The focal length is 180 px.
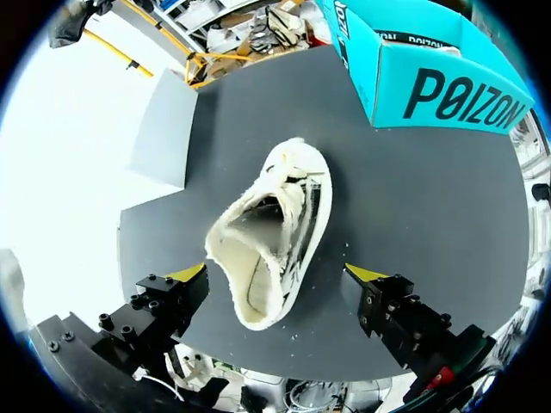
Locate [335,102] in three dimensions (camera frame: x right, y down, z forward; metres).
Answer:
(0.100, -0.174, 0.265)

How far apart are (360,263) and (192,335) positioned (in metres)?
0.371

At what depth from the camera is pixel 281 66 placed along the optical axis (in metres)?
0.322

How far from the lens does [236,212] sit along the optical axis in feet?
0.609

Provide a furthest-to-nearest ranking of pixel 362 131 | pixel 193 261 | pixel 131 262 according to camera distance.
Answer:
pixel 131 262, pixel 193 261, pixel 362 131

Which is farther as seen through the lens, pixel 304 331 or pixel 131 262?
pixel 131 262

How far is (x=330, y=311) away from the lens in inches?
8.49

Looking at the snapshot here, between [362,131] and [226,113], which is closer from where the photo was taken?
[362,131]

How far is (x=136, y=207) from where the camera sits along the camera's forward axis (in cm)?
42.8

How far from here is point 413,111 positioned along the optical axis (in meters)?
0.177

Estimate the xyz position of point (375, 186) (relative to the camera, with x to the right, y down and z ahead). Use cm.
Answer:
(13.7, -2.5, 22.5)

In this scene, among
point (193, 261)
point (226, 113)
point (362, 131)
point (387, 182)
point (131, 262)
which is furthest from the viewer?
point (131, 262)

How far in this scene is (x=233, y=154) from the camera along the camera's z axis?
32.0 cm

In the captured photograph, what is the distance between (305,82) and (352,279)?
1.136 feet

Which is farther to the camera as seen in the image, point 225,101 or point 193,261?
point 225,101

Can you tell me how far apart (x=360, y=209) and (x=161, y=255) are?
0.418m

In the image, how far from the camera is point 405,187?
8.21 inches

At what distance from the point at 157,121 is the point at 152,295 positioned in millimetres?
358

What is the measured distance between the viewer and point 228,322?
10.48 inches

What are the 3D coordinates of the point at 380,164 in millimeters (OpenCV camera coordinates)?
(148, -57, 227)

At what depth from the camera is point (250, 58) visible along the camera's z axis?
4.433ft

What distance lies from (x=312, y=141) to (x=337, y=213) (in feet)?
0.388

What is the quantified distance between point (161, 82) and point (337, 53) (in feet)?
1.303
